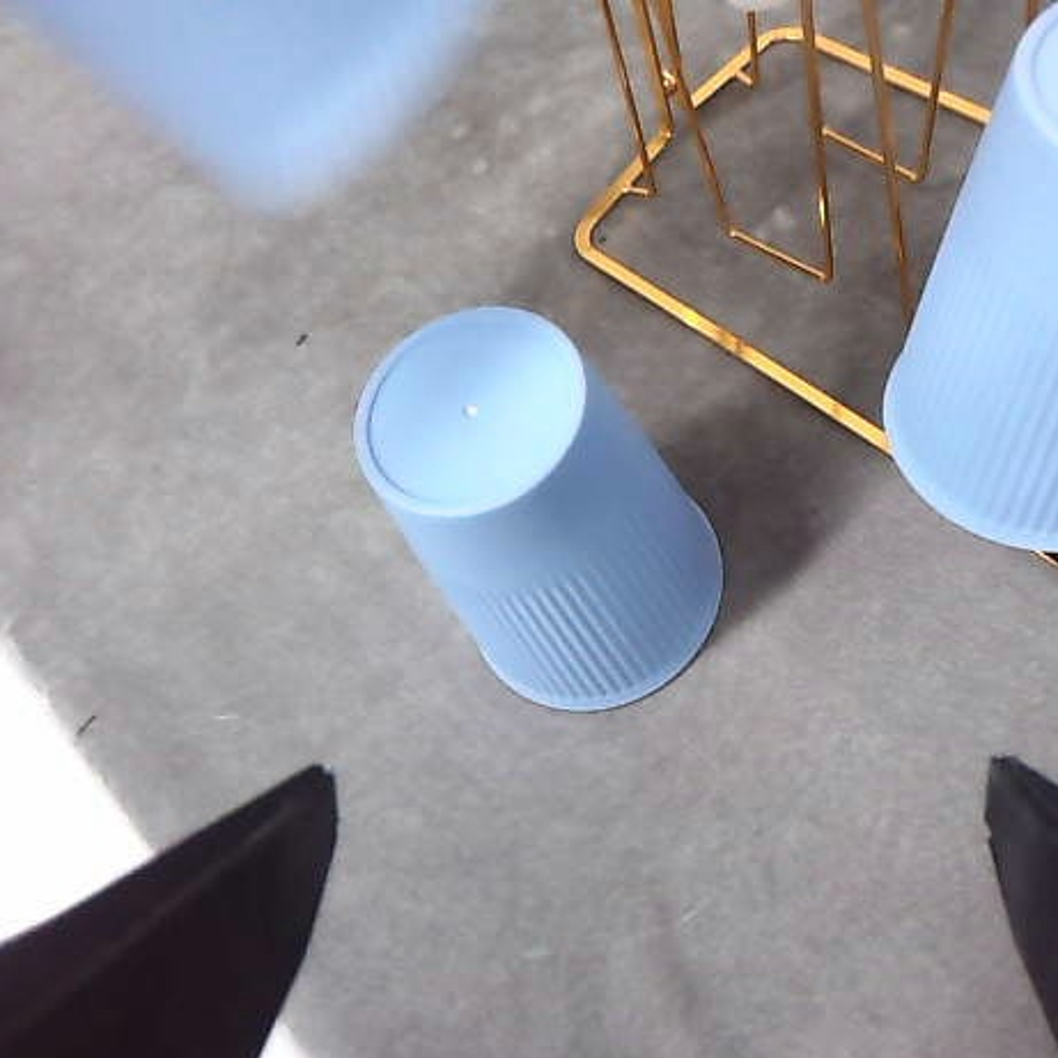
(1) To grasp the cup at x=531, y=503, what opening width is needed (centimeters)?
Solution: Close to 6.5 cm.
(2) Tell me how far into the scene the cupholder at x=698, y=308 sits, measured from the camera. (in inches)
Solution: Around 14.3 in.
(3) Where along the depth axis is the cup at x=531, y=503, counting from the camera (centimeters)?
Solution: About 22.7 cm.
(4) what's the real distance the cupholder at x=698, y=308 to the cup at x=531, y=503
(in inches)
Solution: Just about 6.4 in.
